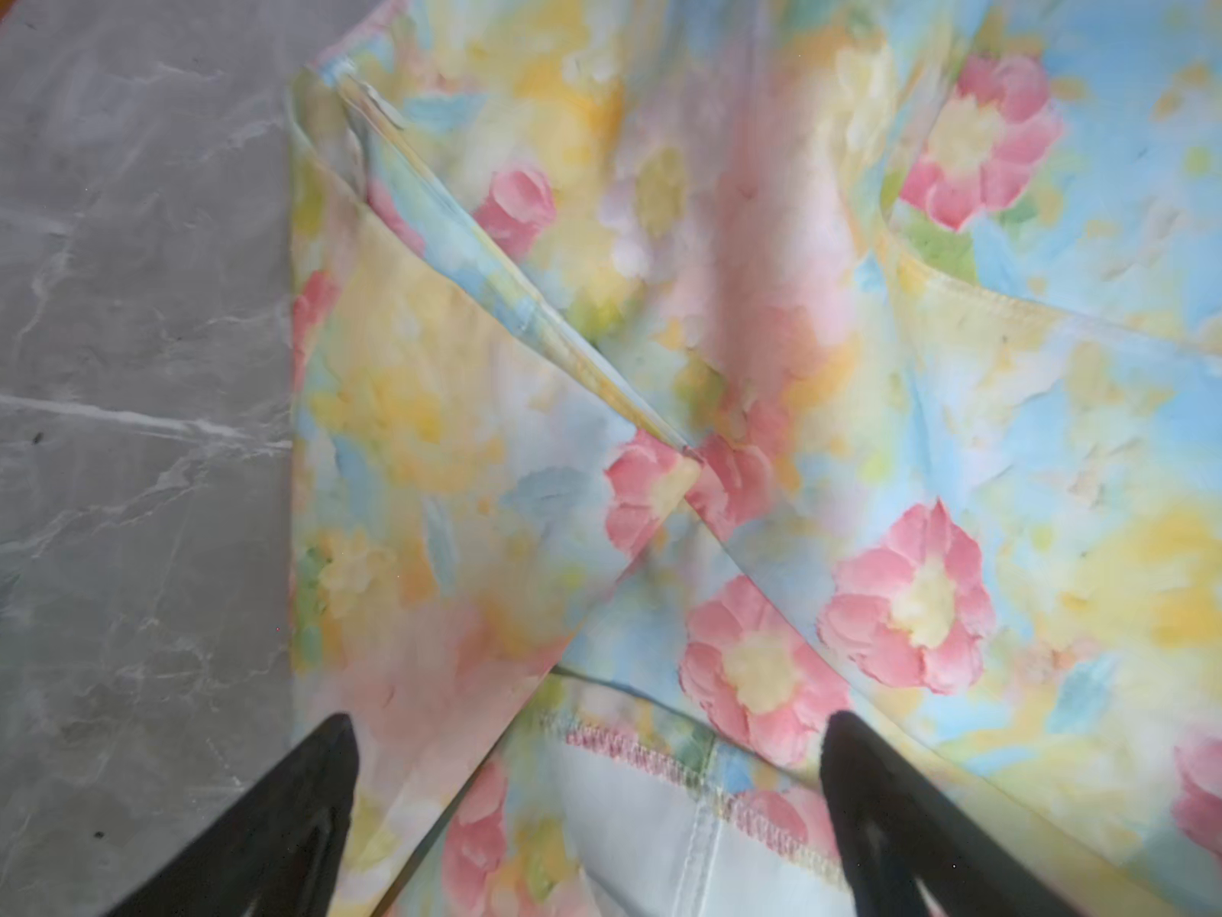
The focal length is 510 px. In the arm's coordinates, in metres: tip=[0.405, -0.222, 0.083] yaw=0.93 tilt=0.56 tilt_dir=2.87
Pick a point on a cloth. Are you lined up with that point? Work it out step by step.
Cloth: pixel (822, 326)
Going straight down, the gripper lands at: (639, 627)
Error right in the image ≈ 0.049 m
Error up in the image ≈ 0.079 m
Image right, in the arm's axes = (cos(yaw), sin(yaw)) = (cos(0.93), sin(0.93)) = (0.598, 0.802)
Image up, in the arm's axes = (-sin(yaw), cos(yaw)) = (-0.802, 0.598)
Move = error right × image right + error up × image up = 0.049 × (0.598, 0.802) + 0.079 × (-0.802, 0.598) = (-0.034, 0.087) m
Goal = tip + move = (0.405, -0.222) + (-0.034, 0.087) = (0.371, -0.135) m
Distance to move = √((-0.034)² + 0.087²) = 0.093 m
Lined up (within 0.02 m)? 0.093 ≥ 0.02, so no
